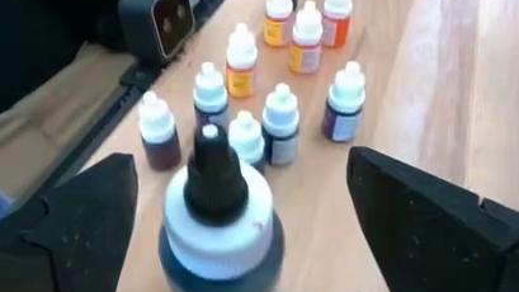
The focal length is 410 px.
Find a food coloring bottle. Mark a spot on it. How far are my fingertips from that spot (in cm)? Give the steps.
Where the fingertips would meet: at (244, 162), depth ≈ 10.9 cm
Food coloring bottle: at (348, 94), depth ≈ 20.5 cm
Forward = object depth - fingertip depth = 20.5 - 10.9 = 9.6 cm
Right of the fingertips ≈ 6.1 cm
Down from the fingertips ≈ -1.7 cm
Total distance = √(forward² + right² + down²) = √(9.6² + 6.1² + (-1.7)²) = 11.5 cm
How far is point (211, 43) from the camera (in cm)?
30.1
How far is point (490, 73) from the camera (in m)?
0.257
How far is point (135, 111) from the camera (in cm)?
25.8
